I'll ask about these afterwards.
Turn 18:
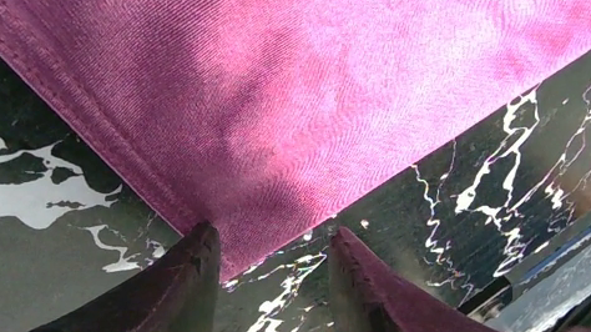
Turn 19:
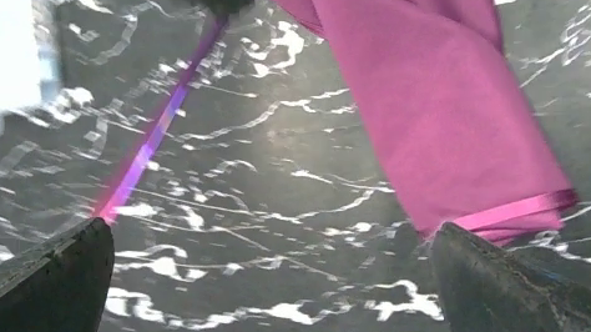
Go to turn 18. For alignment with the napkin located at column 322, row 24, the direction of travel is right.
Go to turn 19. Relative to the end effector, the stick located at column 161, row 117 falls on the left.
